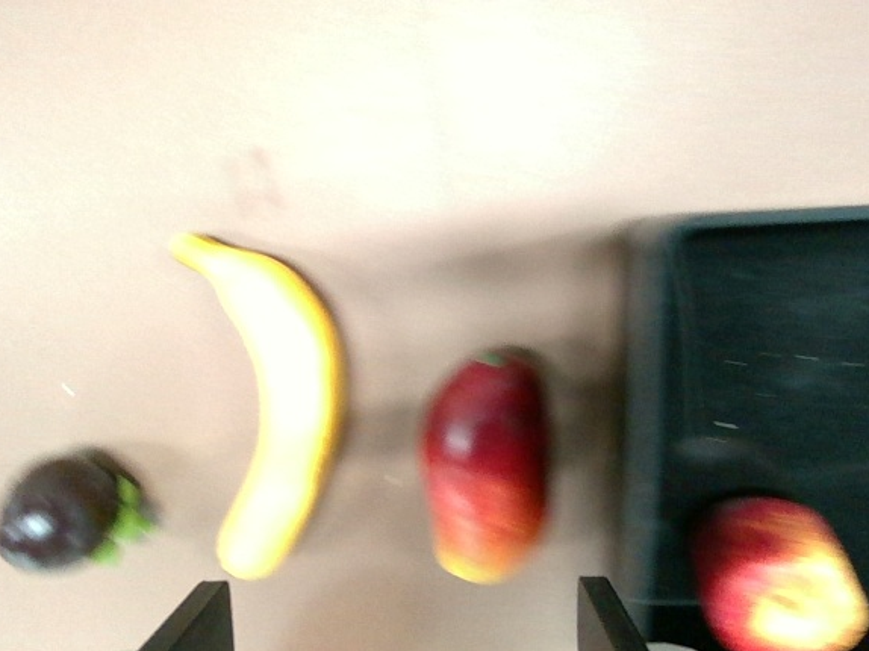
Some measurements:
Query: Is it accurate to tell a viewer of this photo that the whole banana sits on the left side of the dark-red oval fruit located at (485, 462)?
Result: Yes
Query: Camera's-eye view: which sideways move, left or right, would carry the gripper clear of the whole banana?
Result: Right
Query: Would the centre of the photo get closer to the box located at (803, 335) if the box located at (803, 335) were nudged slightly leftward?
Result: Yes
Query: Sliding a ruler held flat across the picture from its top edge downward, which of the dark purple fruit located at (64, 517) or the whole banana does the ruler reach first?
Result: The whole banana
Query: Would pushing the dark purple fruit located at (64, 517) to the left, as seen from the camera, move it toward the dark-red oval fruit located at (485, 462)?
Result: No
